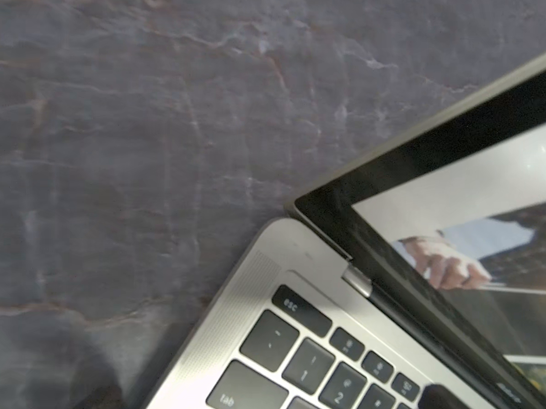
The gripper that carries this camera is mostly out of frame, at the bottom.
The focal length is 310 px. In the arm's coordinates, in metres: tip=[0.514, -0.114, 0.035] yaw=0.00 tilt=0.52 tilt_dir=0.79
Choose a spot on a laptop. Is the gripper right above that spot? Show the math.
Laptop: pixel (486, 265)
Going straight down, the gripper lands at: (252, 385)
Error right in the image ≈ 0.060 m
Error up in the image ≈ 0.041 m
Image right, in the arm's axes = (cos(yaw), sin(yaw)) = (cos(0.00), sin(0.00)) = (1.000, 0.000)
Image up, in the arm's axes = (-sin(yaw), cos(yaw)) = (0.000, 1.000)
Move = error right × image right + error up × image up = 0.060 × (1.000, 0.000) + 0.041 × (0.000, 1.000) = (0.060, 0.041) m
New position = tip + move = (0.514, -0.114) + (0.060, 0.041) = (0.574, -0.073) m
Distance to move = √(0.060² + 0.041²) = 0.073 m
Lined up (within 0.02 m)? 0.073 ≥ 0.02, so no
